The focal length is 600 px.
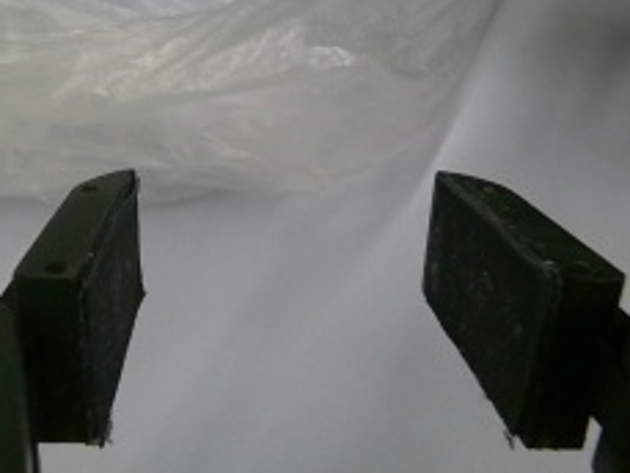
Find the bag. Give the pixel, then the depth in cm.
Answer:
(193, 59), 16.7 cm

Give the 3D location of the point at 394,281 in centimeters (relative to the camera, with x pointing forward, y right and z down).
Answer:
(21.7, 2.7, 1.6)

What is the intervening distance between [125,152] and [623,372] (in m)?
0.144

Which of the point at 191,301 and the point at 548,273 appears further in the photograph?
the point at 191,301

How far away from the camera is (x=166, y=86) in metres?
0.166

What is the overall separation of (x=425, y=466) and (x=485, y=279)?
0.392 ft

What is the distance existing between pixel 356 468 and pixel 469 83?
0.562 ft

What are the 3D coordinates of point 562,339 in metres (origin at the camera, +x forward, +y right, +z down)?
(0.079, 0.030, 0.013)

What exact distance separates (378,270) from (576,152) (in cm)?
11.4

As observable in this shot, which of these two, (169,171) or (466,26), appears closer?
(169,171)

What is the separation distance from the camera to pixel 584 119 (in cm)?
28.1

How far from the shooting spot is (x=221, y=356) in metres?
0.188

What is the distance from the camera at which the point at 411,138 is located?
9.80 inches

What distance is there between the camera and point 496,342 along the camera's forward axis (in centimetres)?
8.9

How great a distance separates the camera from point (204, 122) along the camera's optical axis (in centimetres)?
17.5

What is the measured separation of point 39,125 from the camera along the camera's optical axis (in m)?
0.168

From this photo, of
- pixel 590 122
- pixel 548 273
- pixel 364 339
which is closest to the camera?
pixel 548 273

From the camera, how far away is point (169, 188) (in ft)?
0.663
